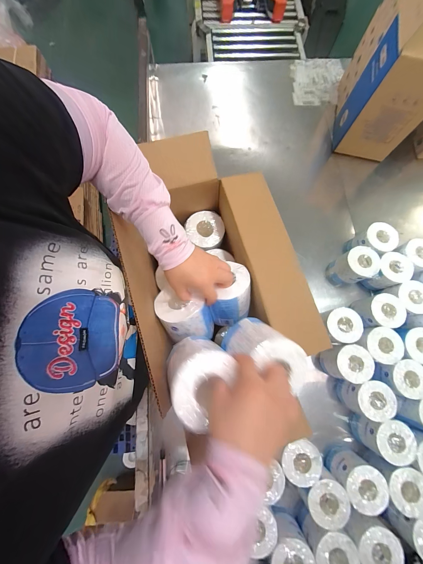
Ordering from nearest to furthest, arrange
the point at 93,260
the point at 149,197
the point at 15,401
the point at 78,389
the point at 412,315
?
the point at 15,401 → the point at 78,389 → the point at 93,260 → the point at 149,197 → the point at 412,315

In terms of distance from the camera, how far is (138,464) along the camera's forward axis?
509 millimetres

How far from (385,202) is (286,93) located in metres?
0.668

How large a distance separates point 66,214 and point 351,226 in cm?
104.6

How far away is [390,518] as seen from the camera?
1.869 ft

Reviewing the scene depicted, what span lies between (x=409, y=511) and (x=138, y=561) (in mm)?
683

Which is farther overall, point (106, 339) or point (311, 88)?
point (311, 88)

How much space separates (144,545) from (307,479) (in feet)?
1.632

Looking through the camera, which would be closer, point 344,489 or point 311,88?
point 344,489

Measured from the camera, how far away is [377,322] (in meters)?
0.649

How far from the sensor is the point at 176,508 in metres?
0.215

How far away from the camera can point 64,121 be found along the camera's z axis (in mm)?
226

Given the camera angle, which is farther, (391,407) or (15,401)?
(391,407)

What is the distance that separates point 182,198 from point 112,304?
0.357m

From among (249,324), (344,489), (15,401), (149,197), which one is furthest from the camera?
(344,489)

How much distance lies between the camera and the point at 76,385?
204 millimetres

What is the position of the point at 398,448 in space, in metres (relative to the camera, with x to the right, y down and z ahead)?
(0.472, 0.420, 0.566)

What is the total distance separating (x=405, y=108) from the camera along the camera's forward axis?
2.391 ft

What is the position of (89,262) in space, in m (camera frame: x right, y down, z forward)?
(-0.128, -0.021, 0.235)

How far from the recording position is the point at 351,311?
65.2 cm

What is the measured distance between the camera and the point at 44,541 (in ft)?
0.585

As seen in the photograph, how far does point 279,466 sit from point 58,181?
0.729m

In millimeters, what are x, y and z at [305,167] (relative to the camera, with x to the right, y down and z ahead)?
(413, -503, 986)
